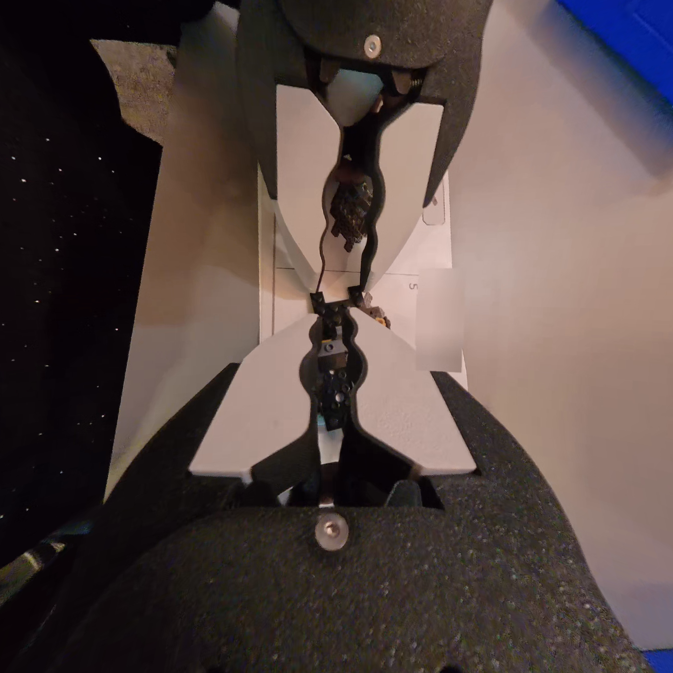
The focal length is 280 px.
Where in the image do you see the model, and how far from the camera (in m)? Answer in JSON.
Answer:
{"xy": [329, 309], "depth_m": 0.175}

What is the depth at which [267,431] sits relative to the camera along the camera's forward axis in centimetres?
7.2

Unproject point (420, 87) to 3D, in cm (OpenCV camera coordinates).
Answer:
(3.4, -10.2, 11.5)

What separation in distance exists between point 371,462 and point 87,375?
17.5 cm

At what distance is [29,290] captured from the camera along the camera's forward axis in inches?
5.45

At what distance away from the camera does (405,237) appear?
0.490 feet

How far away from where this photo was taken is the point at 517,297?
20.1 centimetres

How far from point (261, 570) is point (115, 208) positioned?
20.3 centimetres

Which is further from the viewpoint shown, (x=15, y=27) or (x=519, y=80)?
(x=519, y=80)

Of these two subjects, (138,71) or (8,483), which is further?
(138,71)

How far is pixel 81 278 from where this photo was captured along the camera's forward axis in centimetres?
15.4

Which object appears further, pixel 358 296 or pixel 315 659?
pixel 358 296

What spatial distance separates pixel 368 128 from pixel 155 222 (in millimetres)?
131

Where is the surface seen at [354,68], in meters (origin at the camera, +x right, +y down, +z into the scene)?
(0.007, -0.108, 0.113)

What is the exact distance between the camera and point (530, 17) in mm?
229

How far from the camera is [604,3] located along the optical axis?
0.213 m

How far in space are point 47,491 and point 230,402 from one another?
19.5 centimetres

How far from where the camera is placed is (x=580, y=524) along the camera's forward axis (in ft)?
0.622
